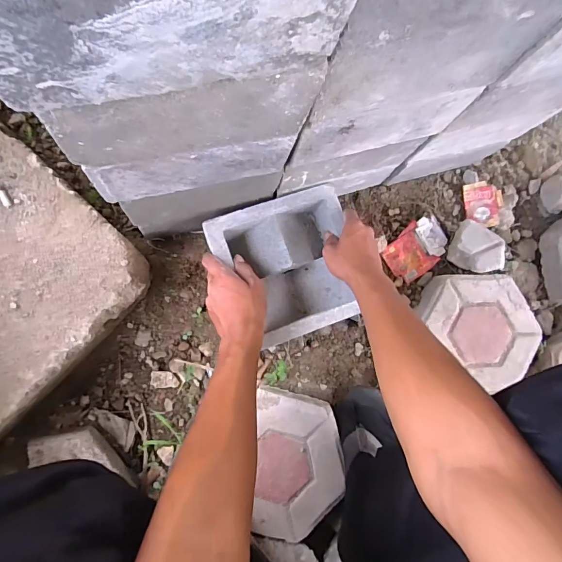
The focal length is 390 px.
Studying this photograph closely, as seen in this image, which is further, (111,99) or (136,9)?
(111,99)

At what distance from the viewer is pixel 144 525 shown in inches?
11.05

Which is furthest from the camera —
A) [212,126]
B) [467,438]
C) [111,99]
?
[212,126]

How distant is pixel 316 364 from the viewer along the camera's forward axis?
654 mm

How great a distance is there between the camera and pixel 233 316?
0.49 metres

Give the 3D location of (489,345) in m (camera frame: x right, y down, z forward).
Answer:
(0.344, 0.107, 0.642)

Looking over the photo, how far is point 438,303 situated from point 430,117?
1.037 feet

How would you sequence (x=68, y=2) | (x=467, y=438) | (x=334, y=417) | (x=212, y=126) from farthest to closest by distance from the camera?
(x=334, y=417) > (x=212, y=126) > (x=467, y=438) > (x=68, y=2)

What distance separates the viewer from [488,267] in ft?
2.10

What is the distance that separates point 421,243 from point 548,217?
0.26m

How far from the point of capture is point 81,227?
0.53 m

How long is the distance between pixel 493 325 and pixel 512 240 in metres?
0.18

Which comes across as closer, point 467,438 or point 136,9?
point 136,9

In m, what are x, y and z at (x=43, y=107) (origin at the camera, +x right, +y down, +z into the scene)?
(-0.140, -0.103, 0.230)

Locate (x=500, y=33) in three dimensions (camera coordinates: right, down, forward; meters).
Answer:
(0.176, -0.199, 0.312)

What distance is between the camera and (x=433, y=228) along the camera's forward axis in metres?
0.69

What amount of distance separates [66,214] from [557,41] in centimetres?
57.9

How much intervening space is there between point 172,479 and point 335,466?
1.101ft

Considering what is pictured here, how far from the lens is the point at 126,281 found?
0.54 metres

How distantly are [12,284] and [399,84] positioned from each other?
0.52 metres

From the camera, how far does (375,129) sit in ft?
1.41

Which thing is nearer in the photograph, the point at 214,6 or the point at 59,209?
the point at 214,6

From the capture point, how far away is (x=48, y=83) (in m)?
0.21
